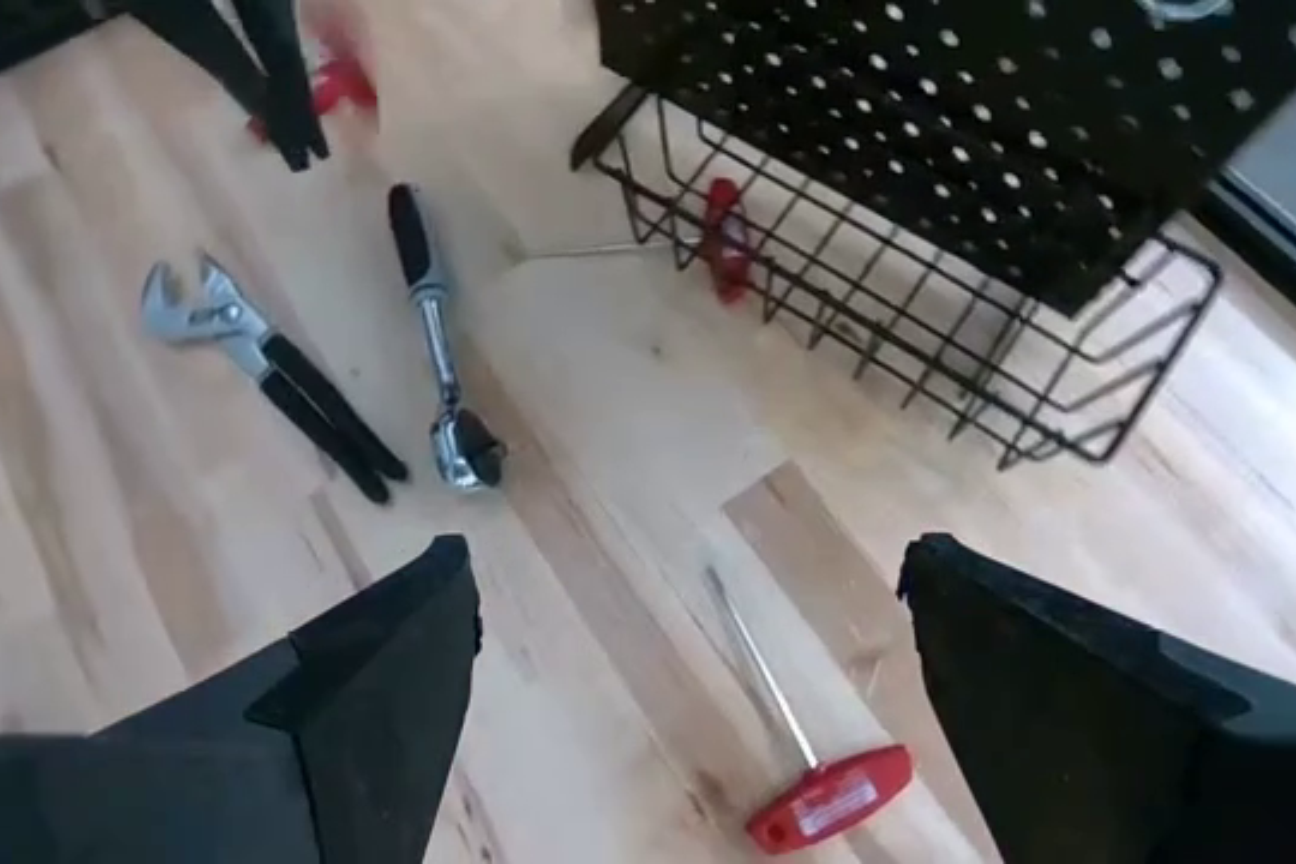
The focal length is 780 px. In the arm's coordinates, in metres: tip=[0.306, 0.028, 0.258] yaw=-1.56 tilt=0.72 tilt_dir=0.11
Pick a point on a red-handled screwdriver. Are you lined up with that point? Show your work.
Red-handled screwdriver: pixel (814, 781)
Where the gripper would land if lowered straight down: (695, 678)
Error right in the image: about 0.051 m
Error up in the image: about -0.044 m
Image right, in the arm's axes = (cos(yaw), sin(yaw)) = (cos(-1.56), sin(-1.56)) = (0.011, -1.000)
Image up, in the arm's axes = (-sin(yaw), cos(yaw)) = (1.000, 0.011)
Move = error right * image right + error up * image up = 0.051 * (0.011, -1.000) + (-0.044) * (1.000, 0.011) = (-0.043, -0.051) m
Target = tip + move = (0.306, 0.028) + (-0.043, -0.051) = (0.263, -0.023) m
Length of the move = sqrt((-0.043)^2 + (-0.051)^2) = 0.067 m
Lined up (within 0.02 m)? 0.067 >= 0.02, so no
